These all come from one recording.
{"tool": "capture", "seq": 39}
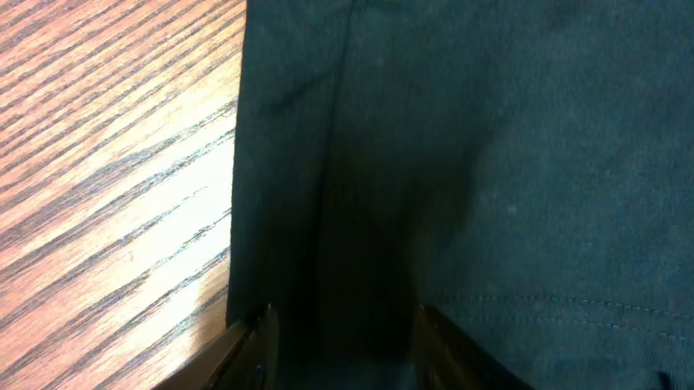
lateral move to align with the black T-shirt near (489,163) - 0.041 m right
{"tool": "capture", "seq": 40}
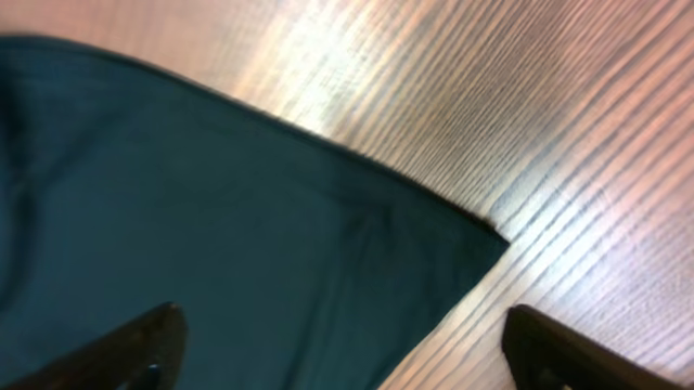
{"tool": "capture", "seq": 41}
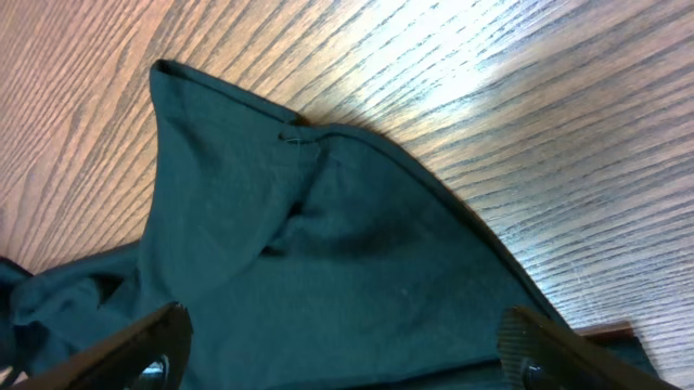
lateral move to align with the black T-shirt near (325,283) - 0.012 m left
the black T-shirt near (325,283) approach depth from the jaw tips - 0.101 m
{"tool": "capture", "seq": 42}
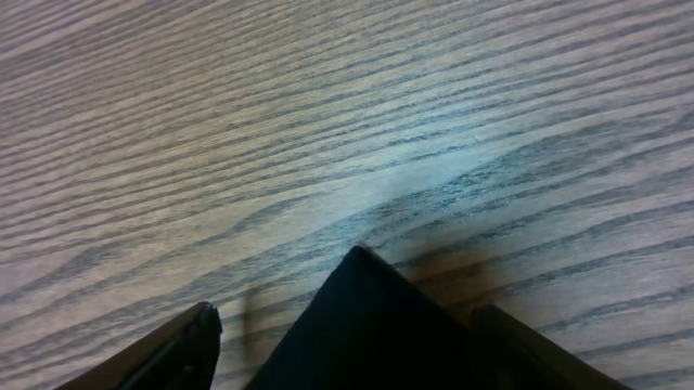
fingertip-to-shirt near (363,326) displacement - 0.006 m right / 0.006 m down / 0.004 m forward
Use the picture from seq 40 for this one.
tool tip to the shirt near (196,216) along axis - 0.150 m
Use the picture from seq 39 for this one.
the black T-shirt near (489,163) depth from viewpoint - 0.098 m
